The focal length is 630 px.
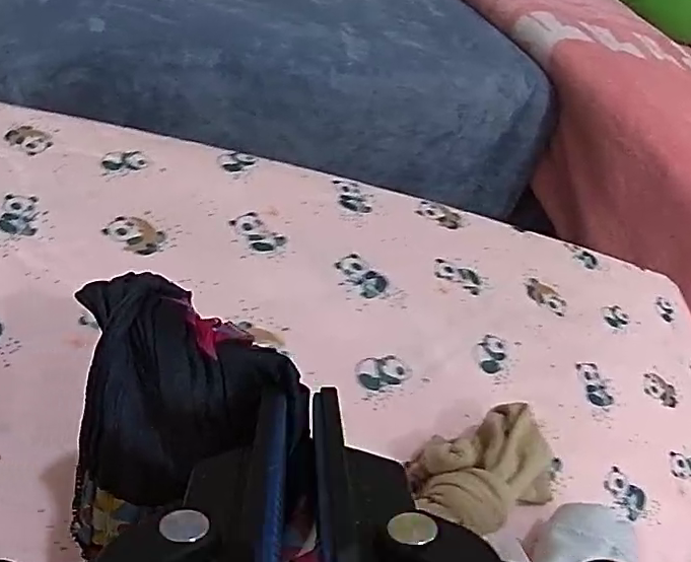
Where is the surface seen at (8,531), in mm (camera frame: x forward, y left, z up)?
(220, 138, -108)

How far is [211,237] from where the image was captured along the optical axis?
0.375 m

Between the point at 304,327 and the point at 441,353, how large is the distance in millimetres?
85

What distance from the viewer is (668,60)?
3.004 ft

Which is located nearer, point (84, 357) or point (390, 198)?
point (84, 357)

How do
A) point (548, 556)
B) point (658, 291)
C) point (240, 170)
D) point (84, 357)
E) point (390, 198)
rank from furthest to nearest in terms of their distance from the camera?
point (658, 291)
point (390, 198)
point (240, 170)
point (84, 357)
point (548, 556)

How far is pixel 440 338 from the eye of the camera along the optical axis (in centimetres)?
37.9

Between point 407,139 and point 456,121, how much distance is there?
0.077 m

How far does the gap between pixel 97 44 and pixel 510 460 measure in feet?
1.513

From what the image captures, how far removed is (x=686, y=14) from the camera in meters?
1.106

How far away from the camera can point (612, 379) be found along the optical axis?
41.4 centimetres

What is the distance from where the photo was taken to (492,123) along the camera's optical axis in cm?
78.2

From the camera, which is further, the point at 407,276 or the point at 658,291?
the point at 658,291

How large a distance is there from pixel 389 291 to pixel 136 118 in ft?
0.934

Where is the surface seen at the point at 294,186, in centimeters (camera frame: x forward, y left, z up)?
(43.7, 3.6, 6.7)

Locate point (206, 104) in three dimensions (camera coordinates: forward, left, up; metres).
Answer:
(0.547, 0.127, 0.161)

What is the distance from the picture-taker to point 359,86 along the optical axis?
64.7 centimetres

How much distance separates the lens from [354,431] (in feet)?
1.039

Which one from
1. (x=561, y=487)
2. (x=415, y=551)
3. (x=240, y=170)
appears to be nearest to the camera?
(x=415, y=551)

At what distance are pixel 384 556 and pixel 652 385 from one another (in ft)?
1.373

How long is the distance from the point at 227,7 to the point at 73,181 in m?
0.318

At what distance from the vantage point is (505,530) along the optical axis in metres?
0.304

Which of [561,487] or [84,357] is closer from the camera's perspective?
[84,357]
